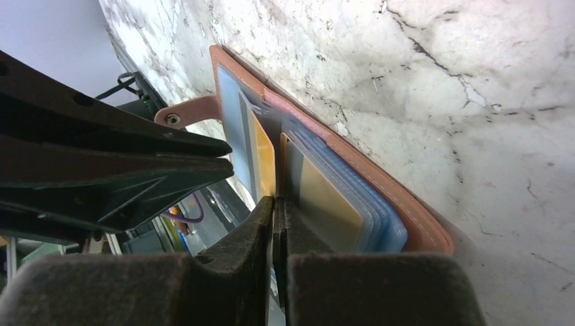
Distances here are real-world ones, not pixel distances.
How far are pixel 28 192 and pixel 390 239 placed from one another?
155mm

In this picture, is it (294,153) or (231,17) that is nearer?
(294,153)

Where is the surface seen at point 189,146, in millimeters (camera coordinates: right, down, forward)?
(-58, -11, 169)

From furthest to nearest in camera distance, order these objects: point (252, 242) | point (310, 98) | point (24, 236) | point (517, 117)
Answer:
point (24, 236), point (310, 98), point (252, 242), point (517, 117)

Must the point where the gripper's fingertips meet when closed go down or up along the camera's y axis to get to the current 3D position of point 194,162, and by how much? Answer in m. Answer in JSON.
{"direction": "up", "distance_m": 0.020}

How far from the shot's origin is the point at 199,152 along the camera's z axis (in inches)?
6.81

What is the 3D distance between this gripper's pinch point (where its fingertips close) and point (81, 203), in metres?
0.10

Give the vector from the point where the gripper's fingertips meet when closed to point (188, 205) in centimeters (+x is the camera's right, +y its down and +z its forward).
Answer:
(-17.8, 5.5, 38.3)

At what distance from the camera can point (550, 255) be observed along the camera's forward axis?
6.8 cm

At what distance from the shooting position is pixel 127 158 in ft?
0.48

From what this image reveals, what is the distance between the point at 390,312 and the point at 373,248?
8.0 cm

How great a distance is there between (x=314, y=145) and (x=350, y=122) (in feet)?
0.06

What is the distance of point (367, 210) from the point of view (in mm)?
100

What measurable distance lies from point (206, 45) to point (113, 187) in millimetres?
104

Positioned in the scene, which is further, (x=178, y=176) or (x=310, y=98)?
(x=178, y=176)

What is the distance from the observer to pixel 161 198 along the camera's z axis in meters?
0.18

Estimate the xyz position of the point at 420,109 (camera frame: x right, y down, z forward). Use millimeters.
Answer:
(36, -15, 80)

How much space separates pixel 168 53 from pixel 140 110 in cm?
18.2

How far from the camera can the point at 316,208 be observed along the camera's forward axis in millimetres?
126

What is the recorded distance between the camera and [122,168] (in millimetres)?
143

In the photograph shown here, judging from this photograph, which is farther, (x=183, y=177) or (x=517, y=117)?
(x=183, y=177)

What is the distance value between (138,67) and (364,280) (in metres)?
0.53

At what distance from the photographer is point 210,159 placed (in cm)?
16.8

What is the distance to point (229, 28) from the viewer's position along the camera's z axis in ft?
0.50

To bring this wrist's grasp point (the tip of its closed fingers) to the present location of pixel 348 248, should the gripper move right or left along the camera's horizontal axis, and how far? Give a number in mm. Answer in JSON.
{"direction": "right", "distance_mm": 30}

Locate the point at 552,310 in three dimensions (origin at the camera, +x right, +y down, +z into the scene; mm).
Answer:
(66, 37, 73)

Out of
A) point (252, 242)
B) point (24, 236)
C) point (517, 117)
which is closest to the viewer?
point (517, 117)
